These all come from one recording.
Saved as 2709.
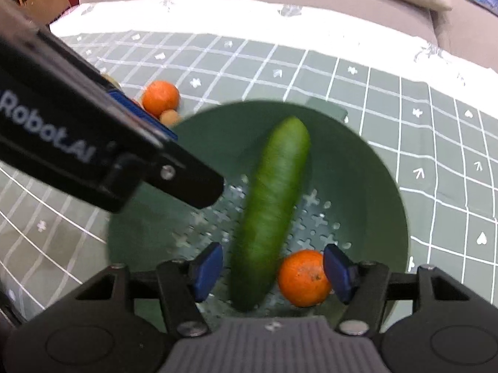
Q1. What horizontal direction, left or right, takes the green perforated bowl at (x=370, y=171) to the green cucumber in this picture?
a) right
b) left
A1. b) left

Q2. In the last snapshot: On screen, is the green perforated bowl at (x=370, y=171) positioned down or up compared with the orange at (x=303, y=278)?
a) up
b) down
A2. a) up

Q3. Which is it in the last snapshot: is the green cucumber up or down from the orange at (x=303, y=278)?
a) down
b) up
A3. b) up

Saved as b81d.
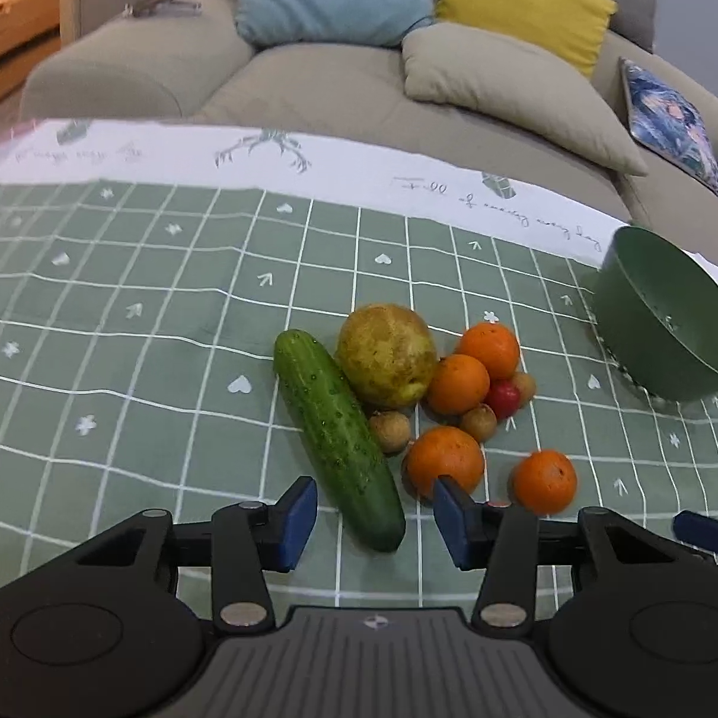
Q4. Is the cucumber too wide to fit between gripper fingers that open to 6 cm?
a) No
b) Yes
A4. a) No

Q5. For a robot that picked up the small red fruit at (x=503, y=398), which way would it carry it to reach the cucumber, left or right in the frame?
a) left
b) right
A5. a) left

